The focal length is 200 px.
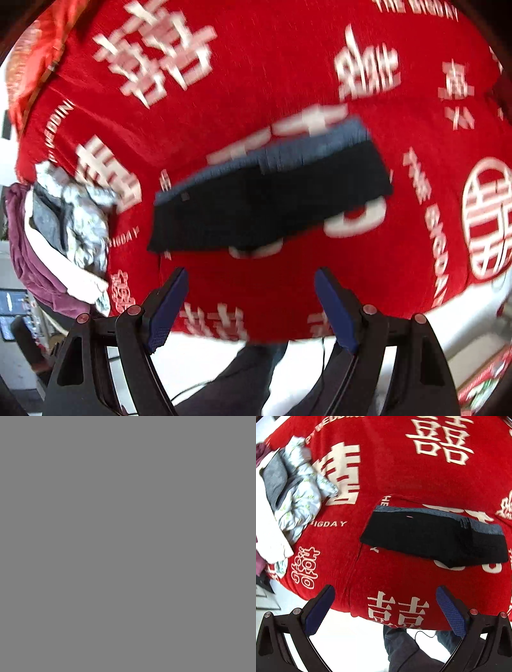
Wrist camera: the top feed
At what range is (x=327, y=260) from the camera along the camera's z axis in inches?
12.85

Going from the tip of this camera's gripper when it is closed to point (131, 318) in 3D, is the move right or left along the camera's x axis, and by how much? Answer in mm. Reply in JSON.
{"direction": "left", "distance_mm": 55}

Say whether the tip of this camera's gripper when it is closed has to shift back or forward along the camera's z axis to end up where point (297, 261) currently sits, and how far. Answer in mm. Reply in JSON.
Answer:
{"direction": "forward", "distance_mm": 219}

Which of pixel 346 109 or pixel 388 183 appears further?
pixel 346 109

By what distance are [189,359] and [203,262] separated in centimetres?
104.7

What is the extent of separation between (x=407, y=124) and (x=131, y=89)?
641mm

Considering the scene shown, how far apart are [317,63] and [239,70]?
153 mm

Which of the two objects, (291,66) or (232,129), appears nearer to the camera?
(291,66)

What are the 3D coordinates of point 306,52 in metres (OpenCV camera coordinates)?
(0.103, -0.308, 0.260)

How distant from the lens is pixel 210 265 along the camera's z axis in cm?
42.6

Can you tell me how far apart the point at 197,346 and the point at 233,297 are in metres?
0.92

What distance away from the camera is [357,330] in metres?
0.06

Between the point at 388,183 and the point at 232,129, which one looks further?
the point at 232,129

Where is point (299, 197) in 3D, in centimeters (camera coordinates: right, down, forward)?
(8.6, -3.5, 33.7)

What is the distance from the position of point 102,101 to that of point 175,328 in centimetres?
67.5

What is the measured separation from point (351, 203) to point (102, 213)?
754 millimetres

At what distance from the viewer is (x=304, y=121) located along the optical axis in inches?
15.56

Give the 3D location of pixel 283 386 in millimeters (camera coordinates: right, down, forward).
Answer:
(171, 884, 749)

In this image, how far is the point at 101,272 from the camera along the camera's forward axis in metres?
0.59

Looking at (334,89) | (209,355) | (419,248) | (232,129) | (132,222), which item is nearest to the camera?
(419,248)

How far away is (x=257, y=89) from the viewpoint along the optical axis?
0.33 metres

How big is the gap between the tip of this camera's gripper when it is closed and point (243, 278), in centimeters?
27.4

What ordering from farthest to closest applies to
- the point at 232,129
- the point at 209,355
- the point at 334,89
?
the point at 209,355 → the point at 232,129 → the point at 334,89

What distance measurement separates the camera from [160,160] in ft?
1.75

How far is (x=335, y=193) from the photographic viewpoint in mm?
316

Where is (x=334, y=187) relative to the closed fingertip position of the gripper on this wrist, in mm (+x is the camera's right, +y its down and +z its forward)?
(141, -90, 185)

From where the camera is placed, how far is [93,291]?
55.3 centimetres
